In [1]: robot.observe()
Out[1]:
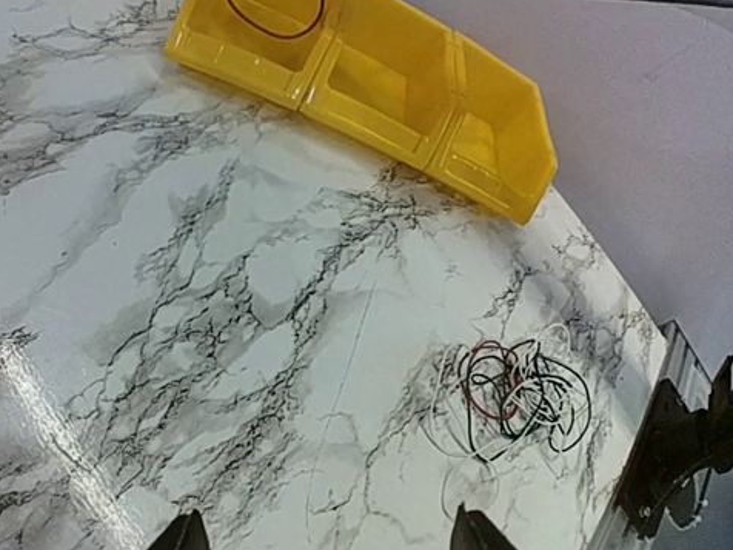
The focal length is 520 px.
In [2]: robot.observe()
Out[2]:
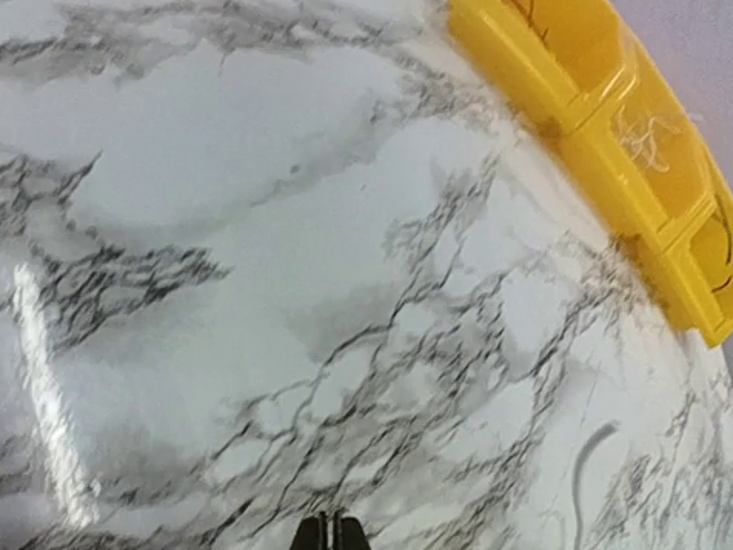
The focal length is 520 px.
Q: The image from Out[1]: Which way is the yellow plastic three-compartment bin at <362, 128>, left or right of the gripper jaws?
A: right
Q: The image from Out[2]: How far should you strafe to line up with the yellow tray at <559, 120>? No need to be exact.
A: right by 6 in
